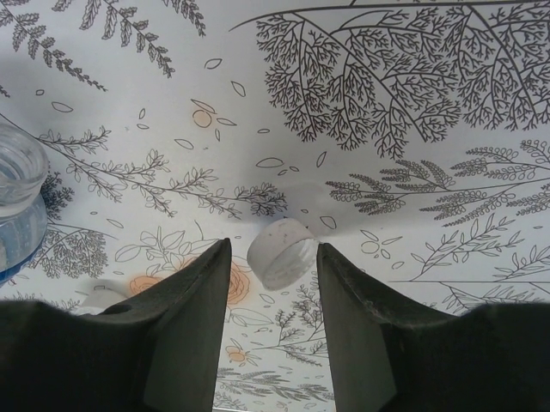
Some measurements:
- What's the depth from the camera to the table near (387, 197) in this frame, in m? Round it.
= 0.14
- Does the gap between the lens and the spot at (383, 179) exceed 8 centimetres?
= yes
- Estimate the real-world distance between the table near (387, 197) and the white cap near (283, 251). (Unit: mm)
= 49
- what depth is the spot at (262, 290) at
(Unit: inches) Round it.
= 7
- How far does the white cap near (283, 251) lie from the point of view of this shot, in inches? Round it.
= 6
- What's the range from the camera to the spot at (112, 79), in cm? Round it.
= 13
